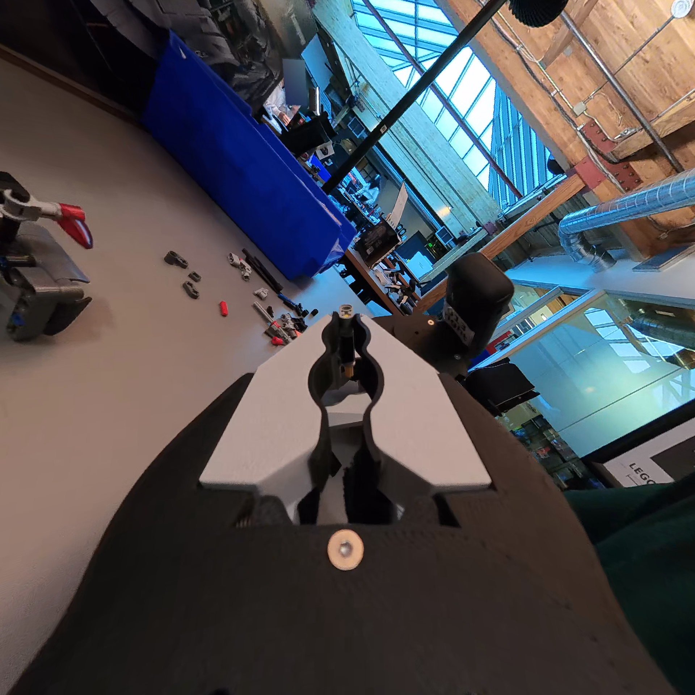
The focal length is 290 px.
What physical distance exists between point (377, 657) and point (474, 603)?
1.6 centimetres

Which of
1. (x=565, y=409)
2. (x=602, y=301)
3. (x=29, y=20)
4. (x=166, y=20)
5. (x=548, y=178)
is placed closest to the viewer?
(x=29, y=20)

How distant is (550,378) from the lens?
3732mm

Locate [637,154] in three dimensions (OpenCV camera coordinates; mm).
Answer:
(3152, -2105, 3172)

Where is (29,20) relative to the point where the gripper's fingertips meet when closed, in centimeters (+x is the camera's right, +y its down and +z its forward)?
(-27.0, -26.2, 9.6)

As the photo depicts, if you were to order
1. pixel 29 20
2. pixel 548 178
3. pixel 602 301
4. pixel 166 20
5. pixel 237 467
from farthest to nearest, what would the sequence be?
pixel 548 178, pixel 602 301, pixel 166 20, pixel 29 20, pixel 237 467

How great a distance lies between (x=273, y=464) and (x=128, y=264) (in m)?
0.206

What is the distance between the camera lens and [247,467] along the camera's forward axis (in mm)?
66

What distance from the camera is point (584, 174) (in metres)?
3.365

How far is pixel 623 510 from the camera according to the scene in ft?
0.977

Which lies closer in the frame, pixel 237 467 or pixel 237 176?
pixel 237 467

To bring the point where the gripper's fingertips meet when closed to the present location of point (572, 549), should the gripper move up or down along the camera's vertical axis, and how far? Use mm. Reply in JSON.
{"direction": "down", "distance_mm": 52}

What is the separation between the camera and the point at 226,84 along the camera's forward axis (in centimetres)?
43.0

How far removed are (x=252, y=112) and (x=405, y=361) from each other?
637 millimetres

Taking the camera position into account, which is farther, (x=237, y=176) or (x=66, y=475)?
(x=237, y=176)

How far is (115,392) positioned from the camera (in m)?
0.140

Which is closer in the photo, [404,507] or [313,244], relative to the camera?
[404,507]

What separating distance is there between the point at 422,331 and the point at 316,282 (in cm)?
29.8

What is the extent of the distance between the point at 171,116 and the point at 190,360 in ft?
1.148

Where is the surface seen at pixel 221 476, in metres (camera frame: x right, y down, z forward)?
(-0.028, 0.029, 0.065)

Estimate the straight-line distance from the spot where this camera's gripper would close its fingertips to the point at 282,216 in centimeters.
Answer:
28.5

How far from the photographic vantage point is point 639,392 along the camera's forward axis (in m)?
3.063

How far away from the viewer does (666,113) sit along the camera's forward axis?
2.564 m

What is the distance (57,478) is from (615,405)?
427.4 centimetres

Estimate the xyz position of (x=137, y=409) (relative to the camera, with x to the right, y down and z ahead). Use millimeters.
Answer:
(-103, 31, 143)

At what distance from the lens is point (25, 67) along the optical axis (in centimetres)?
25.2

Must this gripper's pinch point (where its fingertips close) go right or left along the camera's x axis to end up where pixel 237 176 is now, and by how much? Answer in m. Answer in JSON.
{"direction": "left", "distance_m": 0.138}
